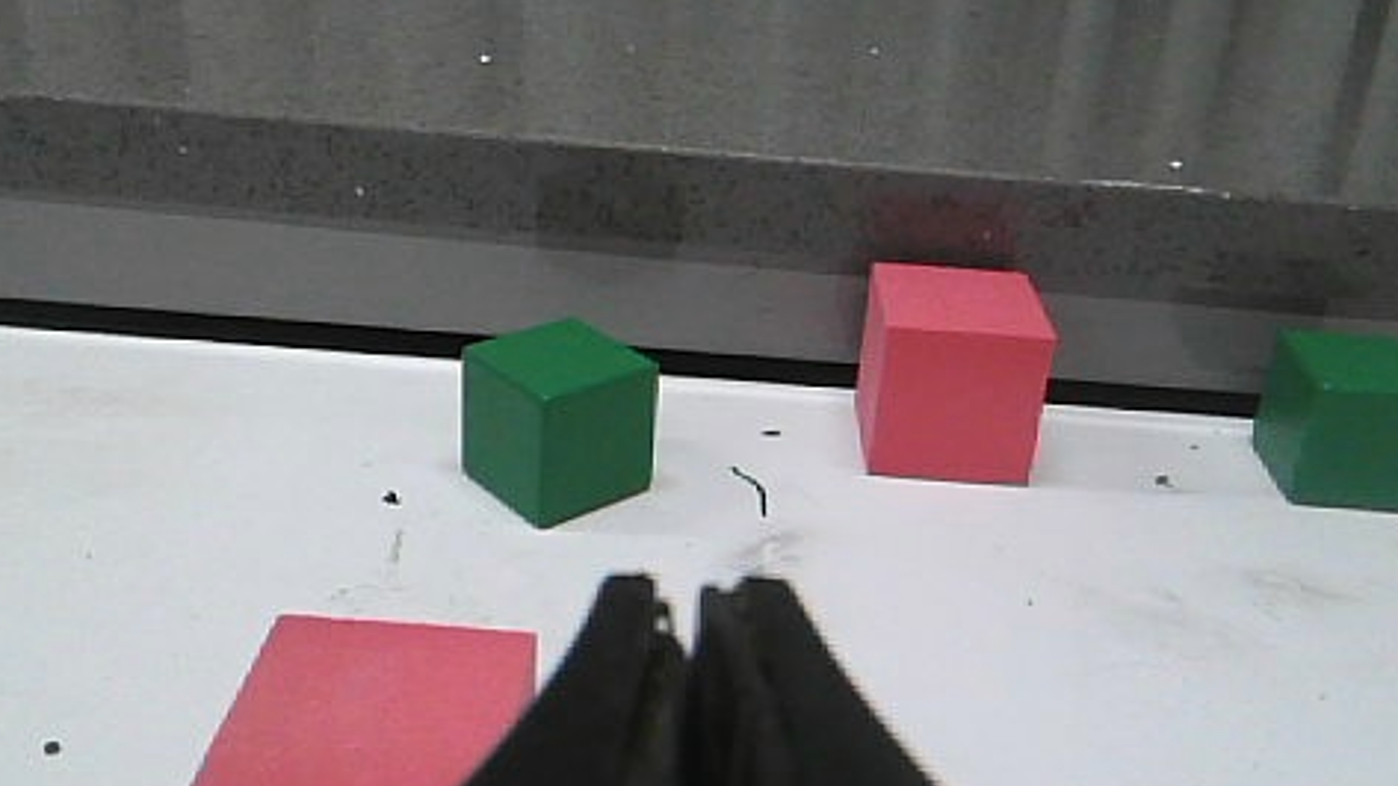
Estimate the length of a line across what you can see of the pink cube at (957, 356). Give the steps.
Actual size: about 7.8 cm
Endpoints: (948, 476), (964, 270)
Size in pixels = sqrt((964 - 948)^2 + (476 - 270)^2) = 207 px
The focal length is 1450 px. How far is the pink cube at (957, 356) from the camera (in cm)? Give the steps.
Depth = focal length * actual size / size in pixels = 1450 * 7.8 / 207 = 54.6 cm
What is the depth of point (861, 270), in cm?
57.4
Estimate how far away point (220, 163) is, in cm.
56.2
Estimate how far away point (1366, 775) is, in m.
0.40
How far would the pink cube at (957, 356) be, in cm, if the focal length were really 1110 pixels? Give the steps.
Depth = focal length * actual size / size in pixels = 1110 * 7.8 / 207 = 41.8 cm
